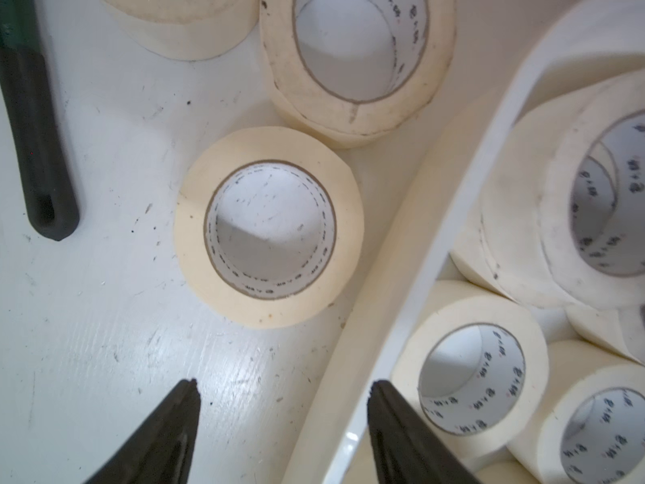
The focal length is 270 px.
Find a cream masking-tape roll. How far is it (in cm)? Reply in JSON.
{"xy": [268, 229], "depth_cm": 20.0}
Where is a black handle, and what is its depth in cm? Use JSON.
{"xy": [21, 69], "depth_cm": 15.7}
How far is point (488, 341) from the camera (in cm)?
21.6
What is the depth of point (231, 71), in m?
0.183
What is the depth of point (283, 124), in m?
0.191
